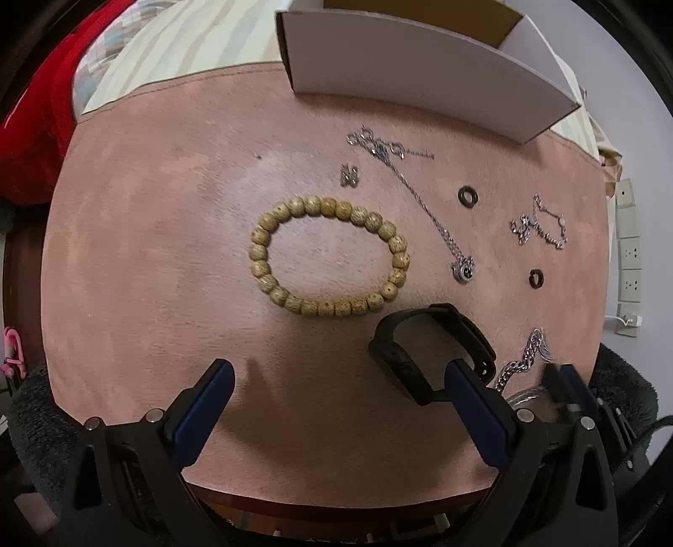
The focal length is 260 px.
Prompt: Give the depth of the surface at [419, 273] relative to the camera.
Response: 138 millimetres

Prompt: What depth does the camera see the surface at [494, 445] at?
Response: 61 millimetres

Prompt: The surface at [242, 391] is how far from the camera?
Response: 134 millimetres

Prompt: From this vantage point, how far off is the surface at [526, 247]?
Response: 142 millimetres

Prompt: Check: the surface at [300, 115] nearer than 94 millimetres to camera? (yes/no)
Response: No

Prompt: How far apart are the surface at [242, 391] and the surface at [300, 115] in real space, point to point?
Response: 171 millimetres

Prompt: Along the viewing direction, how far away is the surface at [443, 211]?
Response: 139 millimetres

